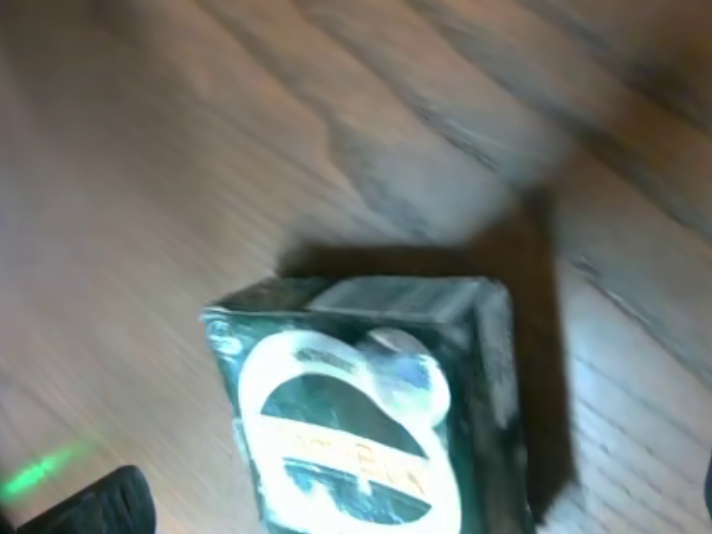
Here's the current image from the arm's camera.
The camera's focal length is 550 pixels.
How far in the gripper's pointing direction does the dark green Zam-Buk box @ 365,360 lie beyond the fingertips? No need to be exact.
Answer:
~1 centimetre
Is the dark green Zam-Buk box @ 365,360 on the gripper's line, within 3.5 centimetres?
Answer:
Yes
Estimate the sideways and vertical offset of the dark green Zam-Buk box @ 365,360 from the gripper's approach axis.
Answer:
Left 0.8 centimetres, then up 2.3 centimetres
